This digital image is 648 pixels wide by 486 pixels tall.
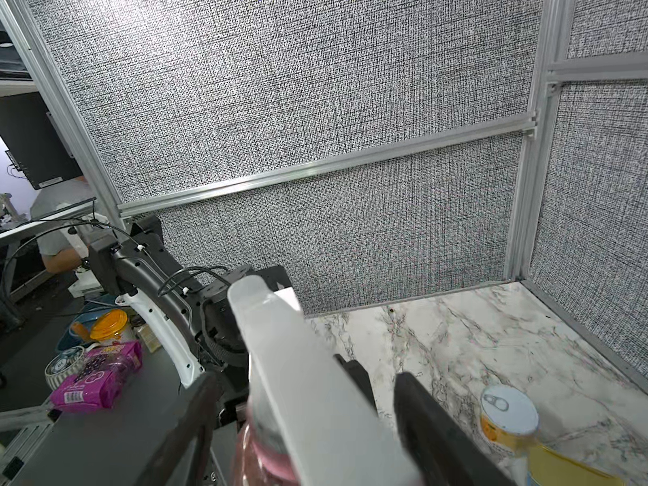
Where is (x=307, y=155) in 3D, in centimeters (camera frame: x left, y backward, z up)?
(4.3, -65.3, 19.9)

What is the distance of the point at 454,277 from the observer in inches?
32.47

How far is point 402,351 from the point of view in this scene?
0.646m

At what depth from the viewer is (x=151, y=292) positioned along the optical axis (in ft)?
1.157

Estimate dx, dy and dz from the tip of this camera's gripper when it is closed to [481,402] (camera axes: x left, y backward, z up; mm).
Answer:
(-263, -374, -196)

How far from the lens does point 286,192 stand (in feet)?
2.261

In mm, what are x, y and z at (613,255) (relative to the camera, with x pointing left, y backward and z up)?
(-544, -550, -21)

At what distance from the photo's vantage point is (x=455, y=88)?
2.016 ft

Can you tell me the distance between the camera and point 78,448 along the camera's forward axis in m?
0.561

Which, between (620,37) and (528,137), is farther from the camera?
(528,137)

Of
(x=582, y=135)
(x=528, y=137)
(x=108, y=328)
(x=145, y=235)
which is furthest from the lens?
(x=108, y=328)

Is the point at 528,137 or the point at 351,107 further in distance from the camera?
the point at 528,137

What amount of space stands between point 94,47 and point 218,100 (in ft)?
0.873

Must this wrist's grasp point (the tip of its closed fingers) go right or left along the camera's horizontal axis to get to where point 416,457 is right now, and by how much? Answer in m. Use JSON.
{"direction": "right", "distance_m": 0.028}

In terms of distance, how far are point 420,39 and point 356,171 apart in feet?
0.916

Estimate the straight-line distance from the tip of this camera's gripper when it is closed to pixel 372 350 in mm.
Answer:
611

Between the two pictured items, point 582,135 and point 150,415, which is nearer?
point 582,135

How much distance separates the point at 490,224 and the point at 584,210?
192 mm

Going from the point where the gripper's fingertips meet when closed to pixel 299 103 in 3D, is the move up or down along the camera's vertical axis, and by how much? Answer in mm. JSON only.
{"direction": "up", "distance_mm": 343}

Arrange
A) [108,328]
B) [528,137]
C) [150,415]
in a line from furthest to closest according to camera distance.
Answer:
1. [108,328]
2. [528,137]
3. [150,415]

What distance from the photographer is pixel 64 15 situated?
50.3 centimetres

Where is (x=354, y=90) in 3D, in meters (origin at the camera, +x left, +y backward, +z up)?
(-0.065, -0.601, 0.317)

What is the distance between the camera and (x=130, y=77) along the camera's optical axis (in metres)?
0.557

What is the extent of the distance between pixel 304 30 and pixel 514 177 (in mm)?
597

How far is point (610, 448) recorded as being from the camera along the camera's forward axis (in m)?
0.448

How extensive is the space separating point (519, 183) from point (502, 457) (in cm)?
55.9

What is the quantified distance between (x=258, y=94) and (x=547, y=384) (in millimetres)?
789
